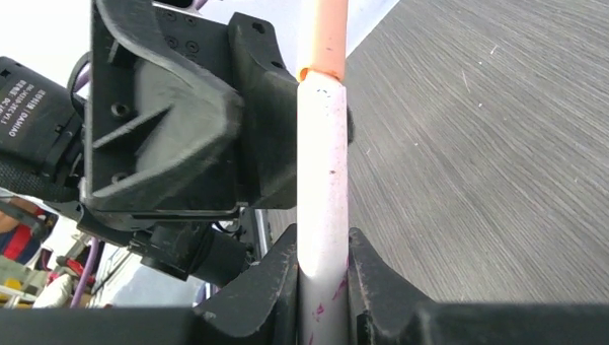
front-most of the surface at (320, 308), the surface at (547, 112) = The surface at (320, 308)
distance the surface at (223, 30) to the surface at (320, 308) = 16.8cm
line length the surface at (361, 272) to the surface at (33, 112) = 21.7cm
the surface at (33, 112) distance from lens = 23.9cm
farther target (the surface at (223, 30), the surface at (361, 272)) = The surface at (223, 30)
